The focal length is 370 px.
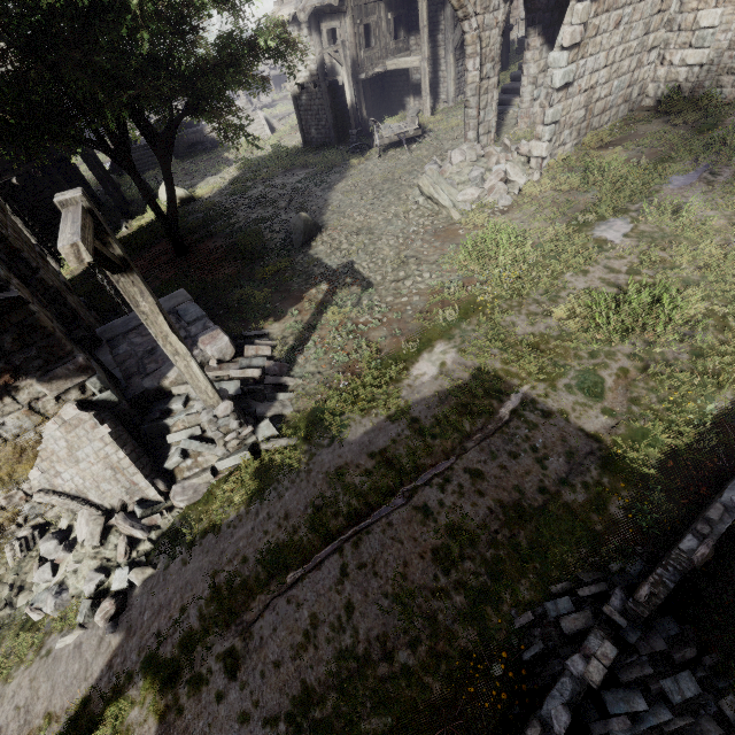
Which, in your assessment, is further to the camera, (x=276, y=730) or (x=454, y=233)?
(x=454, y=233)

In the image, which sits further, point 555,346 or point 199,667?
point 555,346

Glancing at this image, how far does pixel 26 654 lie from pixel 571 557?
7.86m

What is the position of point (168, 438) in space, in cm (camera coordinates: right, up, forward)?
(-384, -136, 709)

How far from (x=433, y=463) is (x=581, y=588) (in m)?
2.43

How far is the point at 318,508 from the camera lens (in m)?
5.92

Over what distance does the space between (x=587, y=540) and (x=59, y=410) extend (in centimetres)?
841

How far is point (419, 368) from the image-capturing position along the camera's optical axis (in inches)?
291

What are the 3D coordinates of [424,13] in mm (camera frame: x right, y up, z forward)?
(2705, 16856, 17484)

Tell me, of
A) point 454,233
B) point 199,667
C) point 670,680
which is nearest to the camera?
point 670,680

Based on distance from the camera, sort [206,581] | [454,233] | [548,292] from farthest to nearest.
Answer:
[454,233], [548,292], [206,581]

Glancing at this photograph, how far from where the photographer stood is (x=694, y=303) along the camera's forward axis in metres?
6.67

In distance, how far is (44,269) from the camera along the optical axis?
27.7 ft

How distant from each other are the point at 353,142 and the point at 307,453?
19.0 m

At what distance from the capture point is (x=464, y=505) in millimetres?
5391

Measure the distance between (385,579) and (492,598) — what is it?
138 cm

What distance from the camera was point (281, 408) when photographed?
758 cm

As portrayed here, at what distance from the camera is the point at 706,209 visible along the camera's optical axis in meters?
8.29

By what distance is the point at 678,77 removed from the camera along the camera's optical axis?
1168 cm

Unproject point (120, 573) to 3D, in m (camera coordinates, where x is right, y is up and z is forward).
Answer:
(-3.87, -3.22, 5.75)

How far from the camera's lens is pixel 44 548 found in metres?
6.34

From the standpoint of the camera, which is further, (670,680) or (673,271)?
(673,271)

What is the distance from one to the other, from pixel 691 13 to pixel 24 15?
17.6m
